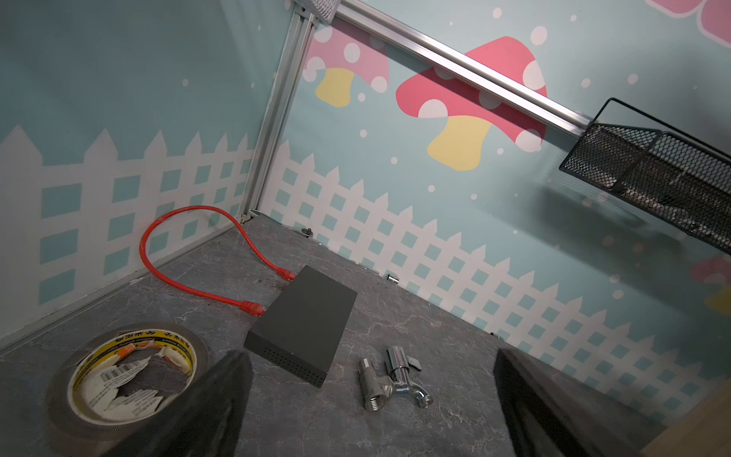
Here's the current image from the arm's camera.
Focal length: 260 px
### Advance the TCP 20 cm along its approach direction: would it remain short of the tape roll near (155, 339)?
no

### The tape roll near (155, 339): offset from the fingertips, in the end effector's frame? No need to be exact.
The hand-frame displacement from the fingertips to the tape roll near (155, 339) is 21 cm to the left, 12 cm down and 11 cm forward.

